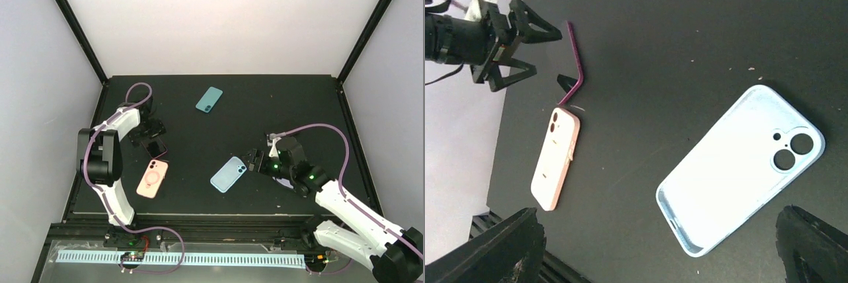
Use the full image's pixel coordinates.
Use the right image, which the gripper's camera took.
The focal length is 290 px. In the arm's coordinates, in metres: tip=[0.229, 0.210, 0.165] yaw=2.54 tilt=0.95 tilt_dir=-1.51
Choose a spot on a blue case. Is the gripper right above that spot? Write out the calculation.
Blue case: at (743, 165)
Spot straight below the gripper: (802, 205)
Offset right in the picture ≈ -0.042 m
Offset up in the picture ≈ 0.031 m
Picture right, in the arm's axes = (cos(yaw), sin(yaw)) = (cos(2.54), sin(2.54)) = (-0.824, 0.566)
Picture up, in the arm's axes = (-sin(yaw), cos(yaw)) = (-0.566, -0.824)
Move = offset right × picture right + offset up × picture up = -0.042 × (-0.824, 0.566) + 0.031 × (-0.566, -0.824) = (0.017, -0.049) m
New position = tip + move = (0.229, 0.210) + (0.017, -0.049) = (0.246, 0.161) m
Length of the move = √(0.017² + (-0.049)²) = 0.052 m
Lined up (within 0.02 m)? 0.052 ≥ 0.02, so no
